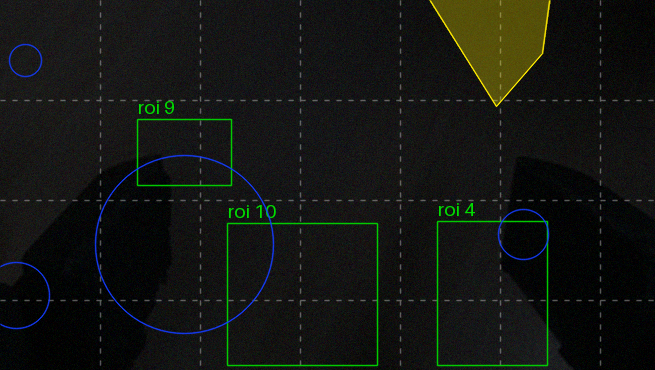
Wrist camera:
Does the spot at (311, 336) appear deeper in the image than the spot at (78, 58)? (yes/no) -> no
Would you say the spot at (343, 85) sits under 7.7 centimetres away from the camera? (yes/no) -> no
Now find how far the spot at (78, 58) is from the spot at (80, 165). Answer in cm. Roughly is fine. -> about 4 centimetres
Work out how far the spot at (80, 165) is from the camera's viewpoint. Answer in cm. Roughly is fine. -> about 16 centimetres
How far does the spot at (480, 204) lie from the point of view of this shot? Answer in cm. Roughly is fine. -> about 16 centimetres
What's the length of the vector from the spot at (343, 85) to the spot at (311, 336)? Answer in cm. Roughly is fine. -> about 8 centimetres
